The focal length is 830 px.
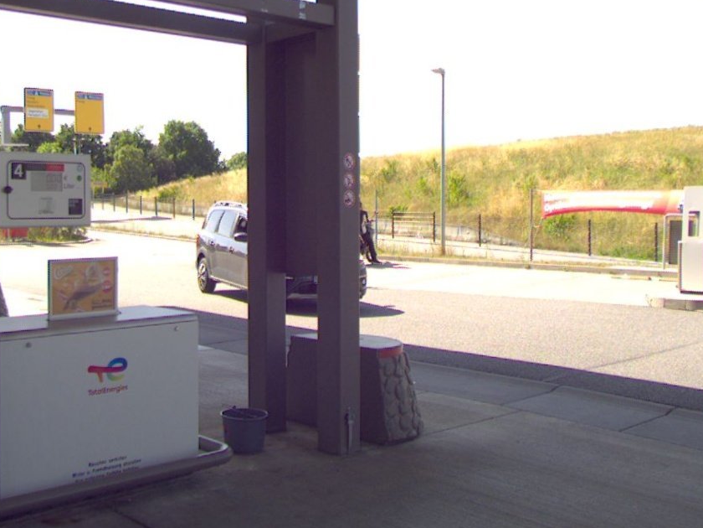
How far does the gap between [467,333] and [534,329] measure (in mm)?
911

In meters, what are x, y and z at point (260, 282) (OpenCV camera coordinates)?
(-0.64, 0.13, 5.75)

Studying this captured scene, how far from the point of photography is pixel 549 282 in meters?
17.4

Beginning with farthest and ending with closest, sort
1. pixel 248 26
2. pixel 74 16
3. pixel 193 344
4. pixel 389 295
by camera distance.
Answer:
pixel 389 295, pixel 193 344, pixel 248 26, pixel 74 16

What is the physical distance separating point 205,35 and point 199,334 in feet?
17.9

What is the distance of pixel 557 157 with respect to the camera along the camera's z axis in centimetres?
5497

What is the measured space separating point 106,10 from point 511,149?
56.3m

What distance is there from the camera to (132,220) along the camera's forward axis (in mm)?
52115

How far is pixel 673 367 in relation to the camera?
8493 mm

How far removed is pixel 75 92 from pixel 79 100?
650 millimetres

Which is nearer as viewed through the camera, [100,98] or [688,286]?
[688,286]

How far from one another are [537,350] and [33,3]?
6660mm

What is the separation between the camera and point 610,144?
5504 cm

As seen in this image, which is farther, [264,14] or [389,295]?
[389,295]

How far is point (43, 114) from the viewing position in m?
56.1

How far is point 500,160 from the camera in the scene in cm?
5581

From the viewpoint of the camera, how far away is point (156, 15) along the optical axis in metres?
4.94

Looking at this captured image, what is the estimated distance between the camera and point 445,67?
911 inches

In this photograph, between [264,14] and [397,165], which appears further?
[397,165]

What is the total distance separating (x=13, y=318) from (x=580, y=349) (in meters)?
6.81

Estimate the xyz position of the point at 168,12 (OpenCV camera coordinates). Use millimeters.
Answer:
(-1144, -1514, 5028)

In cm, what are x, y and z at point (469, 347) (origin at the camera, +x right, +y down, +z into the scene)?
(125, 87, 949)

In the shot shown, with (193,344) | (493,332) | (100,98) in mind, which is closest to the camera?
(193,344)
